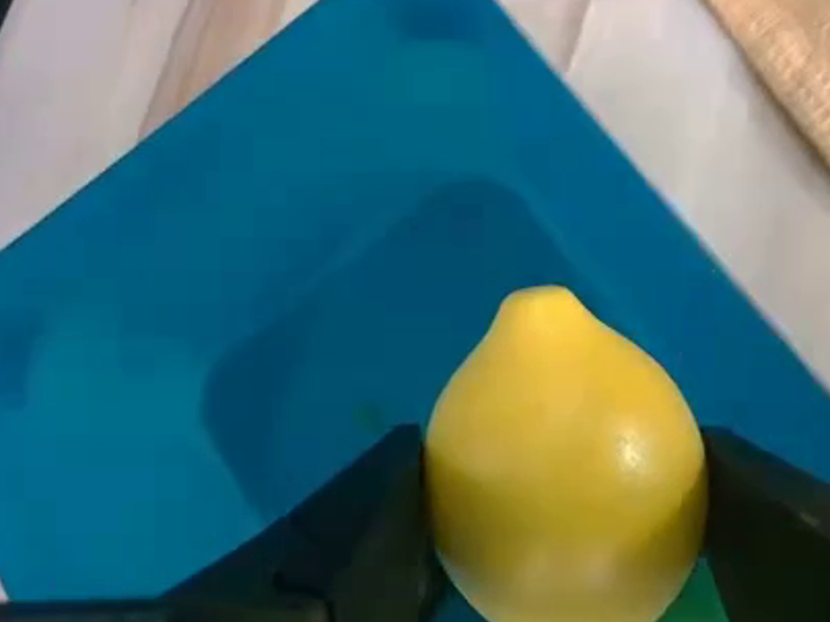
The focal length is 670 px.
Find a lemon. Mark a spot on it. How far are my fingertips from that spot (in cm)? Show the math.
Where the fingertips would meet: at (579, 457), depth: about 10.9 cm
Lemon: at (565, 450), depth: about 8.7 cm
Forward = object depth - fingertip depth = 8.7 - 10.9 = -2.2 cm
Right of the fingertips: about -0.4 cm
Down from the fingertips: about -0.5 cm
Total distance = sqrt(forward^2 + right^2 + down^2) = sqrt((-2.2)^2 + (-0.4)^2 + (-0.5)^2) = 2.3 cm
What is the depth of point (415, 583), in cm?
8.8
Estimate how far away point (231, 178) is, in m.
0.14
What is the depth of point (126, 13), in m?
0.21
